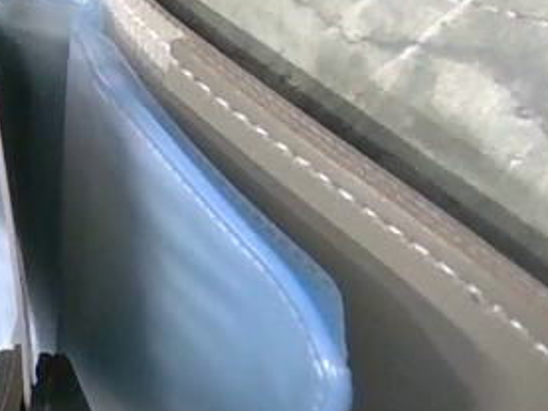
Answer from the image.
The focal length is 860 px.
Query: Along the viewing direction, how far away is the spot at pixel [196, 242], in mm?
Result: roughly 109 mm
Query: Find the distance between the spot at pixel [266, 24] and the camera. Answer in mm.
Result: roughly 101 mm
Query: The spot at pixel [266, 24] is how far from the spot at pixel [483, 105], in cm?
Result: roughly 2.7 cm
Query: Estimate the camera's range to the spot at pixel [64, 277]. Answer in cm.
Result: roughly 13.8 cm
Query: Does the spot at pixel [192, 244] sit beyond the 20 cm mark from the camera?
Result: no
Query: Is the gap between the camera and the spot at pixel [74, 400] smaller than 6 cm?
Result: no
